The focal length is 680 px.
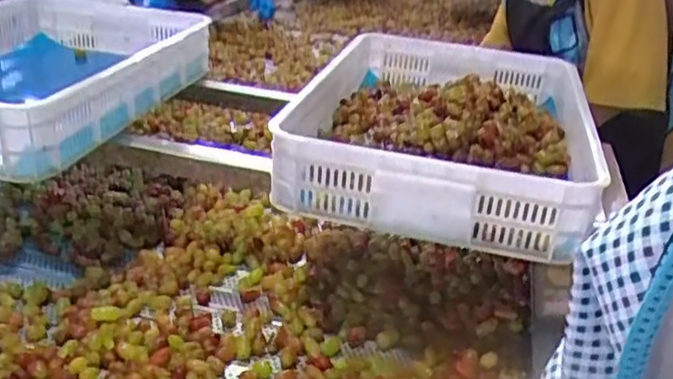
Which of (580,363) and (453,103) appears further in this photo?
(453,103)

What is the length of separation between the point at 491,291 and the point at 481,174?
29.0cm

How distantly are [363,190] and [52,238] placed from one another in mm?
528

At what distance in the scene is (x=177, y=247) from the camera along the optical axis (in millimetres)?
1028

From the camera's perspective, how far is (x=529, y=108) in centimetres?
101.4

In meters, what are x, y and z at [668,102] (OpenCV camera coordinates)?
(0.632, -0.165, 1.288)

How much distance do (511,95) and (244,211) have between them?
18.00 inches

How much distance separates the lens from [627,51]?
1.213 m

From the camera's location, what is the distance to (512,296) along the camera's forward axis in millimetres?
947

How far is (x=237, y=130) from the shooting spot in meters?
1.371

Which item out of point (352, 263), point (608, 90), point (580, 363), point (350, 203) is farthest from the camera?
point (608, 90)

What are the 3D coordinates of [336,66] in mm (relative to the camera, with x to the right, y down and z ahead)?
(1, -184, 1015)

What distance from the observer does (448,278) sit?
3.292 ft

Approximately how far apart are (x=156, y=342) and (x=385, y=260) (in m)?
0.364

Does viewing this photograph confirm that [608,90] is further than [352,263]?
Yes

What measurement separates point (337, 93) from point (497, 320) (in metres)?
0.409

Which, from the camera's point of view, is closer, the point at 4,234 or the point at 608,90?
the point at 4,234

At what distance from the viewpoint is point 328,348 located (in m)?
0.856

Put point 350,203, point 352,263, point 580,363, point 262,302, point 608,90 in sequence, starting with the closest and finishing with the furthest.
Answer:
point 580,363, point 350,203, point 262,302, point 352,263, point 608,90

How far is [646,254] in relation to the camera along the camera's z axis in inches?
10.40

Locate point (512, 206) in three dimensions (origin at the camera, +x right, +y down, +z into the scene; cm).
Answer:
(19.4, 1.9, 74.9)

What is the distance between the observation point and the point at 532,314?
2.949 feet

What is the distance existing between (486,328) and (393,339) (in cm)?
12.3
